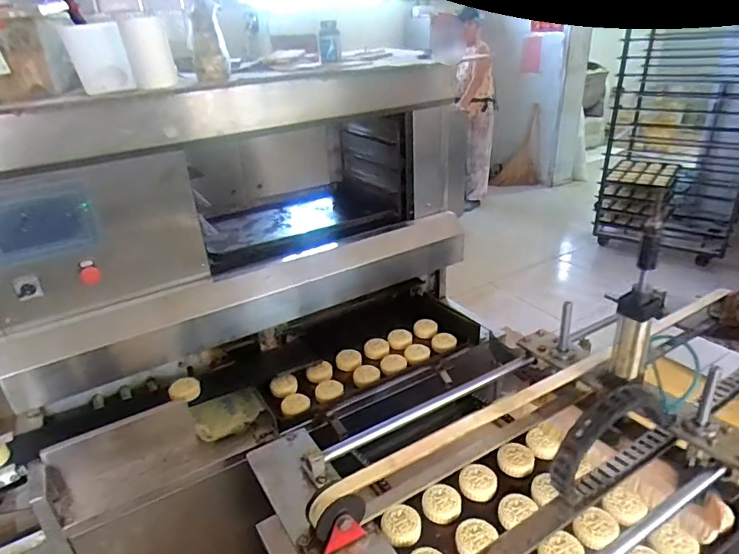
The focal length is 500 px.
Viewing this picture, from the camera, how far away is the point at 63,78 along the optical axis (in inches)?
44.23

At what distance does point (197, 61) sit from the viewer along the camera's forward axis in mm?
1133

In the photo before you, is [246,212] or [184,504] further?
[246,212]

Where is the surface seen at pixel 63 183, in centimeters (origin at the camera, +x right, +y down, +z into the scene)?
(-61.5, -18.8, 101.7)

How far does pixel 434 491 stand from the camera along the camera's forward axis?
0.940 m

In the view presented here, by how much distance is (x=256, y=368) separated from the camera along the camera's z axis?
140.7cm

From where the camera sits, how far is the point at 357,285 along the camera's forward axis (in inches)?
60.52

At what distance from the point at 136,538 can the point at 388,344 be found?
77.6 cm

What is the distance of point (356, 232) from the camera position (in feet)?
5.261

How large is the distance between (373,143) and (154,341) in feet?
3.120

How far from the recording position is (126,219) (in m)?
1.108

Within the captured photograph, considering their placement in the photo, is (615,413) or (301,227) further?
(301,227)

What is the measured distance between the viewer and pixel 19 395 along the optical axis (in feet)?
3.617

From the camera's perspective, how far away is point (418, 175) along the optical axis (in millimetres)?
1541

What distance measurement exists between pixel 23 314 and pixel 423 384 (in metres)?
0.964

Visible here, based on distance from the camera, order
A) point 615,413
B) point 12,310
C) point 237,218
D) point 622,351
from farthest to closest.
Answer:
1. point 237,218
2. point 12,310
3. point 622,351
4. point 615,413

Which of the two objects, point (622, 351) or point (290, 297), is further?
point (290, 297)

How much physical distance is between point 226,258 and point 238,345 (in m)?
0.247

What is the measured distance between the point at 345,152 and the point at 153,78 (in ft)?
2.618

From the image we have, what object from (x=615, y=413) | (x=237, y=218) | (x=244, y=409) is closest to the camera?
(x=615, y=413)

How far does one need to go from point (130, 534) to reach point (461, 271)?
216.7cm

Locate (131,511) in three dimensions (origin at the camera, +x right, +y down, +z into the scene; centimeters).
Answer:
(-52.3, 51.7, 109.0)

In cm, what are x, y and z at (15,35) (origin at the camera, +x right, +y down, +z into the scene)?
(-69.0, -47.1, 99.3)
